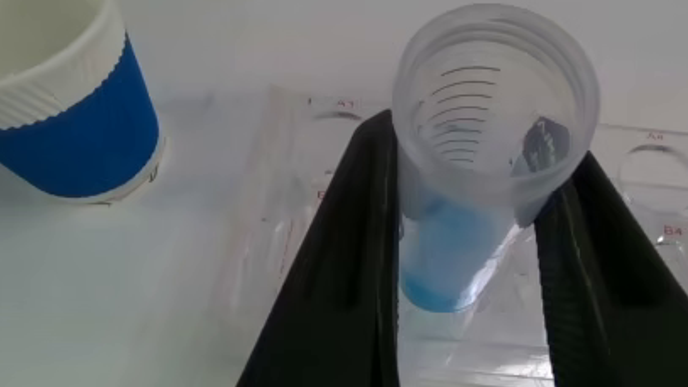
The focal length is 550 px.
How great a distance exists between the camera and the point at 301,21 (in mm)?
304

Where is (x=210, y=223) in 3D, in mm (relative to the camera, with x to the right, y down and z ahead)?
(-57, 13, 248)

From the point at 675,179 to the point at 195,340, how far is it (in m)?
0.225

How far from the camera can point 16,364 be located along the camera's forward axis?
0.742ft

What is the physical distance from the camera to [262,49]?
0.968 feet

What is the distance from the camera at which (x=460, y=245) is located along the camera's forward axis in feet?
0.369

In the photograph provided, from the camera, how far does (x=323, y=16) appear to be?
30.5 cm

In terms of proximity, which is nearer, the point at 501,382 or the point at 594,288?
the point at 594,288

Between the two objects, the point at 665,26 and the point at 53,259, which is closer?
the point at 53,259

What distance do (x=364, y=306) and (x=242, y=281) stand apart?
164 mm

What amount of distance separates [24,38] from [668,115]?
28.7cm

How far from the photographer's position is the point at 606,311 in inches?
2.95

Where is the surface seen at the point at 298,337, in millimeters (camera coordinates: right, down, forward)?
(-6, 19, 76)

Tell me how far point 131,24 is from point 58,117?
132 millimetres

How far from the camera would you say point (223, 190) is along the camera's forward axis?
0.840 ft

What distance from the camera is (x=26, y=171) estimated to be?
0.226 meters

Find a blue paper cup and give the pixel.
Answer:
(22,65)

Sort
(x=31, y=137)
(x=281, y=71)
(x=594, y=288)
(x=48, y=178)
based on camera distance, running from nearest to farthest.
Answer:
(x=594, y=288) < (x=31, y=137) < (x=48, y=178) < (x=281, y=71)
